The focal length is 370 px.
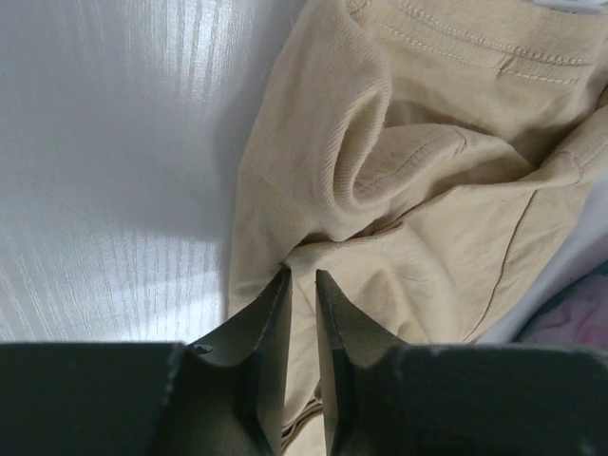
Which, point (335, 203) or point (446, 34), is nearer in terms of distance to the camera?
point (335, 203)

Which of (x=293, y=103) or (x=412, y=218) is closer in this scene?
(x=293, y=103)

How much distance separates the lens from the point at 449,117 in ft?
0.470

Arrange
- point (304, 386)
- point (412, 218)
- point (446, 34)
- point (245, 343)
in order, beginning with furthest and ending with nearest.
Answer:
point (304, 386) → point (412, 218) → point (446, 34) → point (245, 343)

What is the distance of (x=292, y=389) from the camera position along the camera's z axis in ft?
0.674

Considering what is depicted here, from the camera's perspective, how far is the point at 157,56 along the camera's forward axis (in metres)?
0.092

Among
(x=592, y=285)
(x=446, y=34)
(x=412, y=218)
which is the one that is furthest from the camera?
(x=592, y=285)

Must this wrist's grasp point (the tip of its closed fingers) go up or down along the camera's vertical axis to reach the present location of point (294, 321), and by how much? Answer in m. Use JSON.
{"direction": "down", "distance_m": 0.024}

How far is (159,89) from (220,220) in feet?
0.154

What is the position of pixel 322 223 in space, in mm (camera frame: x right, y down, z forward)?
(5, -3, 103)

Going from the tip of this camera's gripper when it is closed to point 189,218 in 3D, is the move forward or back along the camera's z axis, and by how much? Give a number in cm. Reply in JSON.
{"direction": "back", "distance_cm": 2.7}

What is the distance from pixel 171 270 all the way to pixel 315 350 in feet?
0.318

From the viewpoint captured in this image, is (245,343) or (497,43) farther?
(497,43)

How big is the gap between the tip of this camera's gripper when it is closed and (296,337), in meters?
0.047

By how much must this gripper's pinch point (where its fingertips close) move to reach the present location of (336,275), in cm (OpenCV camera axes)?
(1.5, 0.0, 1.1)

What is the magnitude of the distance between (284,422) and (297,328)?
0.083 meters

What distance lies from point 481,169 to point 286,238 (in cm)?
9.8

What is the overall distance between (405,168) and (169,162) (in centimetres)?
6.9

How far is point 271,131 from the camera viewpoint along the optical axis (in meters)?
0.097

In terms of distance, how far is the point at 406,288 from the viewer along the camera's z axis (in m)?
0.187

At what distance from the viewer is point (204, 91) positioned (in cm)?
10.1

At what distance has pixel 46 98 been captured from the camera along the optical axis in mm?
86

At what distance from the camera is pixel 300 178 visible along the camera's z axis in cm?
9.3

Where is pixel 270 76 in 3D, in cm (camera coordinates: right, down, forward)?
(-0.9, -4.1, 9.7)

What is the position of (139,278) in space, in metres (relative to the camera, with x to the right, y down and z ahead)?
(-0.057, 0.015, 0.126)

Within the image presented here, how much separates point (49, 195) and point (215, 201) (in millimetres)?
45

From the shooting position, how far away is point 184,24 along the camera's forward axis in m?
0.091
